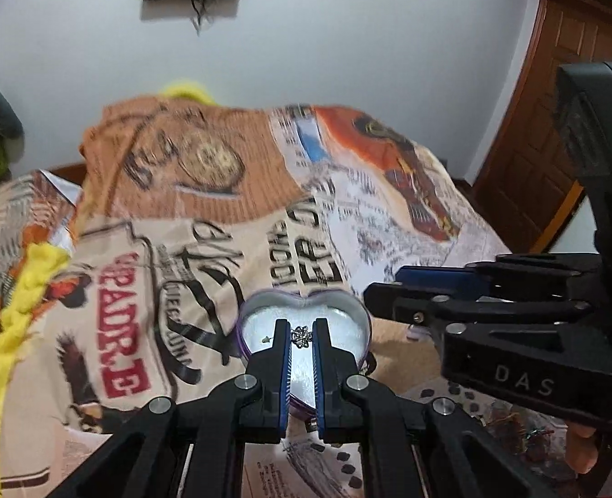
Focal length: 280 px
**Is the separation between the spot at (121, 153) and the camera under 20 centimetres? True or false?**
False.

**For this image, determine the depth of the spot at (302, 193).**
45.5 centimetres.

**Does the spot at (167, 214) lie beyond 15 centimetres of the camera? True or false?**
True.

